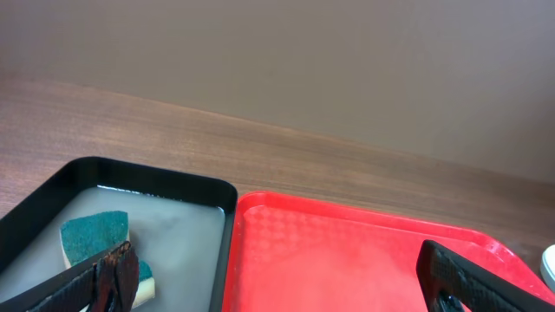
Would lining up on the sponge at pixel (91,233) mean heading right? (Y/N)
N
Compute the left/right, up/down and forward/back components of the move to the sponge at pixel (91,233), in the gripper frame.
162 mm left / 94 mm down / 117 mm forward
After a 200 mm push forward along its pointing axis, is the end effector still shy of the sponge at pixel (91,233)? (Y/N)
N
